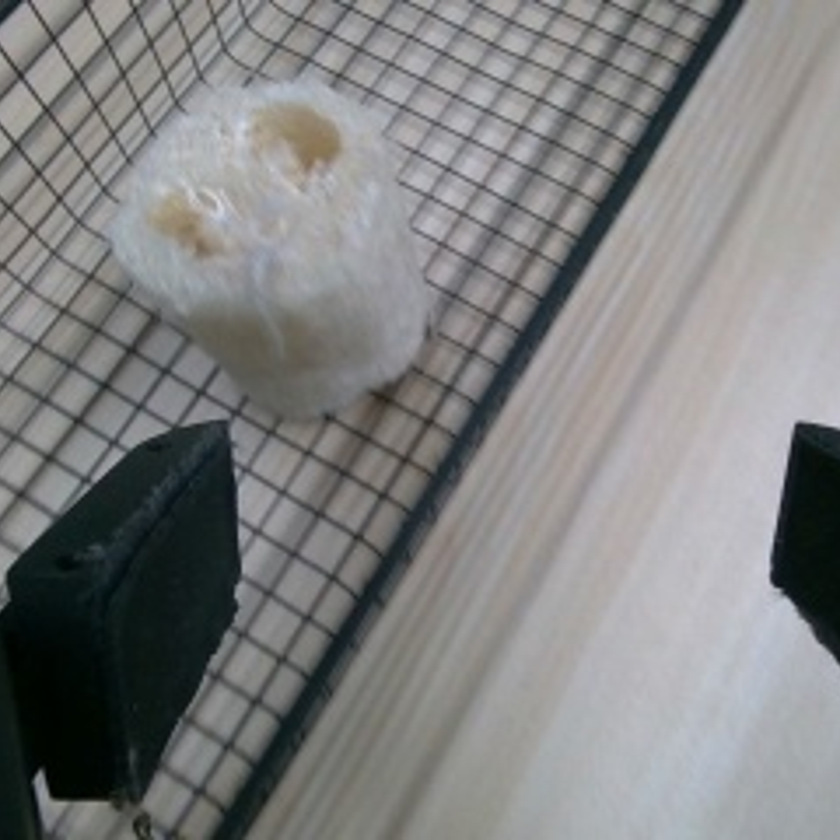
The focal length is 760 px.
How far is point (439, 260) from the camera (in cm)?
24.2
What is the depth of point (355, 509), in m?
0.219
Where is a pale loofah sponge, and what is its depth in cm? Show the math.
Location: (264, 246)
Endpoints: (198, 340), (385, 142)
Size in the image = √((385 − 198)² + (340 − 142)²) = 272 px
Real size ≈ 5.7 cm
Distance from the camera = focal length × real size ÷ size in the image = 760 × 5.7 ÷ 272 = 15.9 cm
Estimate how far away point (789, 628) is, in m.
0.214
